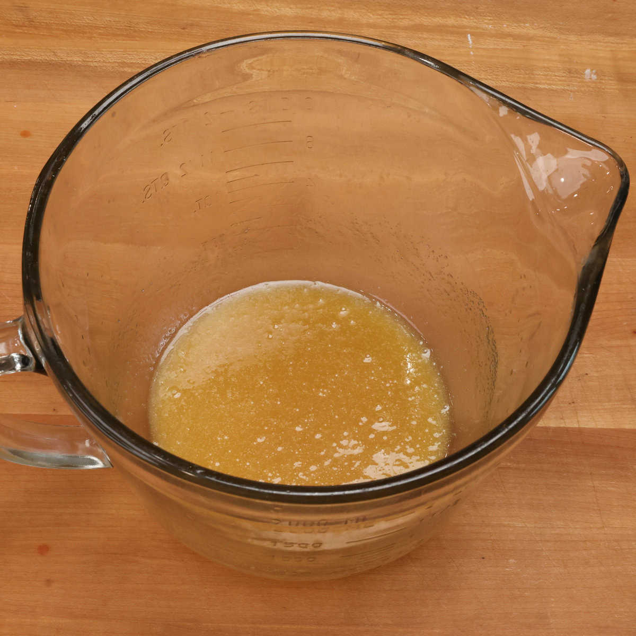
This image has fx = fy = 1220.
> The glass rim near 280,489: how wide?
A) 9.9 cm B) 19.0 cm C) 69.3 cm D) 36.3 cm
B
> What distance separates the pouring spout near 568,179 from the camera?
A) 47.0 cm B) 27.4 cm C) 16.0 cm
A
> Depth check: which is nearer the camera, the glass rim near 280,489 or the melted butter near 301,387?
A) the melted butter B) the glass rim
B
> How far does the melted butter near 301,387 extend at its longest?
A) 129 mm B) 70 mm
A
